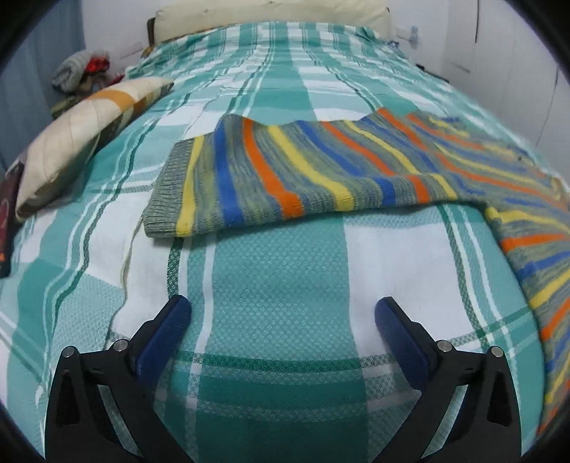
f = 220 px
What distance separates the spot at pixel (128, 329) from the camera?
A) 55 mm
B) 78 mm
B
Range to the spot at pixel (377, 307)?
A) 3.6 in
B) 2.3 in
A
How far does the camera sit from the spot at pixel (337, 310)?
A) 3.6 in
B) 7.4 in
A
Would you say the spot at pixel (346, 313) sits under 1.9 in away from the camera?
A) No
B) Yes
A
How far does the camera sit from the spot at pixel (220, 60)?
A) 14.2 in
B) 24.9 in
B
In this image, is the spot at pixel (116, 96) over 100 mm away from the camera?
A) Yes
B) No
A
